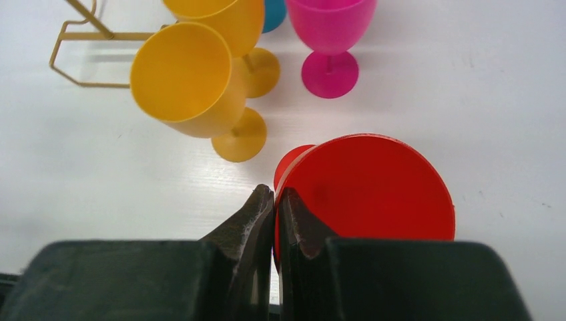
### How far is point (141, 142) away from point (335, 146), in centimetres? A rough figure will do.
It's about 34 centimetres.

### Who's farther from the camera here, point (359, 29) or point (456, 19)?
My answer is point (456, 19).

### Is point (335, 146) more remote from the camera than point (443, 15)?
no

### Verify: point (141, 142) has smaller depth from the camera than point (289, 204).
no

